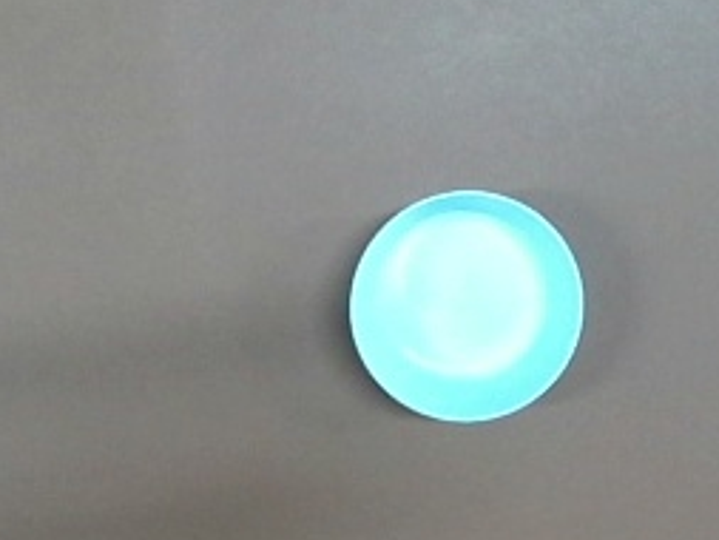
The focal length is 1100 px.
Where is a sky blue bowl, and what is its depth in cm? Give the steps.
Position in the image: (467, 291)
Edge pixels: (350, 306), (581, 306)
Size in pixels = 581 − 350 = 231 px
Actual size ≈ 12.2 cm
Distance from the camera = focal length × actual size / size in pixels = 1100 × 12.2 / 231 = 58.1 cm
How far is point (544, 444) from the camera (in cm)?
62.5
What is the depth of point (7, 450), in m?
0.628
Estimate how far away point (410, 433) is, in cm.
62.4
